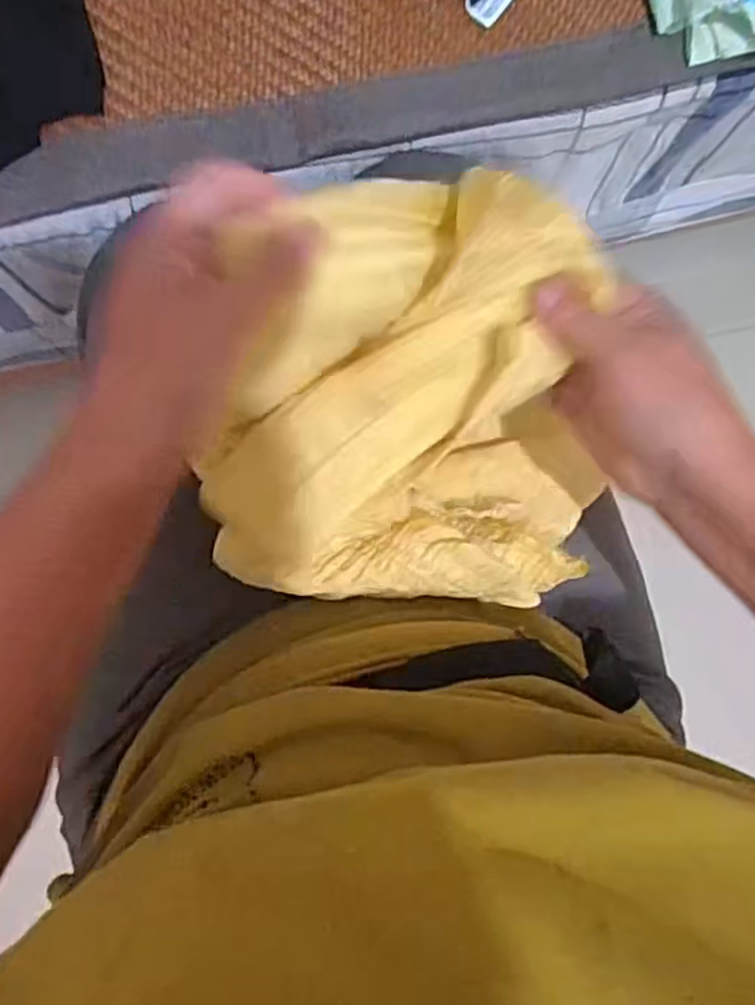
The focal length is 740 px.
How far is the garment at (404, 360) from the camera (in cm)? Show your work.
Endpoints: (404, 180), (404, 598)
Real span ≈ 20.2 cm
Span in pixels = 598 - 180 = 418 px
Depth = focal length × real span / span in pixels = 740 × 20.2 / 418 = 35.8 cm
